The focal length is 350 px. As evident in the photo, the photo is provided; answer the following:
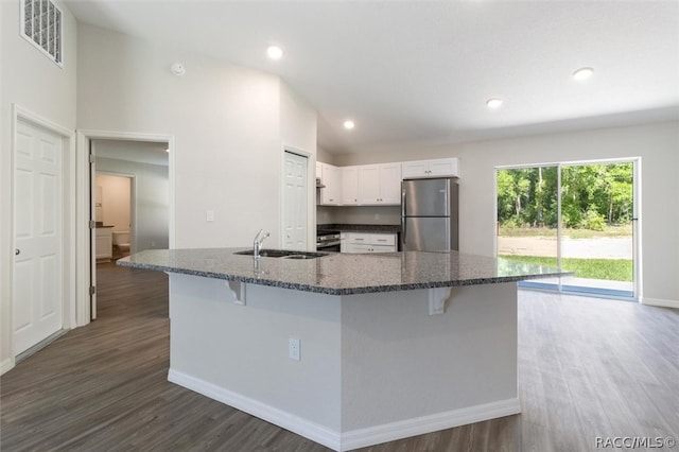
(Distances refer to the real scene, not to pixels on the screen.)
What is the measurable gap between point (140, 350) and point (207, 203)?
1592mm

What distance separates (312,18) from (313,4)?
6.4 inches

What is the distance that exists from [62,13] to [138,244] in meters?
5.94

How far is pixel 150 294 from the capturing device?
484 centimetres

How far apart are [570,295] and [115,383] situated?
5.29 meters

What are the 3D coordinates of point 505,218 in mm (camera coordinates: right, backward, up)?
(2512, -5246, 120)

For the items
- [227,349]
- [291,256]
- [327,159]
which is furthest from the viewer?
[327,159]

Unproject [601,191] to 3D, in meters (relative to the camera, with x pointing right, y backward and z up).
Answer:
(3.56, -4.72, 0.47)

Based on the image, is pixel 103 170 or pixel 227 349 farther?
pixel 103 170

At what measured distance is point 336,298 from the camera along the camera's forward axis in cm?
166

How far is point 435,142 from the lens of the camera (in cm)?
552

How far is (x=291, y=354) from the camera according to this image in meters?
1.83

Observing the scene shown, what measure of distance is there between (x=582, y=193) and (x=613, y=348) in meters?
2.61

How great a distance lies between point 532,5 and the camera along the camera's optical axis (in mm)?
2705

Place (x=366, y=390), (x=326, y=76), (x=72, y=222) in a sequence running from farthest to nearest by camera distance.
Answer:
(x=326, y=76) > (x=72, y=222) > (x=366, y=390)

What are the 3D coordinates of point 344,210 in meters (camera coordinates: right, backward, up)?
(0.09, -6.48, 0.29)

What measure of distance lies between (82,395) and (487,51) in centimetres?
419

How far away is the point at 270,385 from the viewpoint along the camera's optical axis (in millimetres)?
1929

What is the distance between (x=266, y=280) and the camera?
152 cm

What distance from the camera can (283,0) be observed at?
2.89 meters

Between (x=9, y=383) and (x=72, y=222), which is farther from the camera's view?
(x=72, y=222)

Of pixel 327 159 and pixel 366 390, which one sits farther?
pixel 327 159

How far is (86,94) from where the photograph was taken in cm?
344
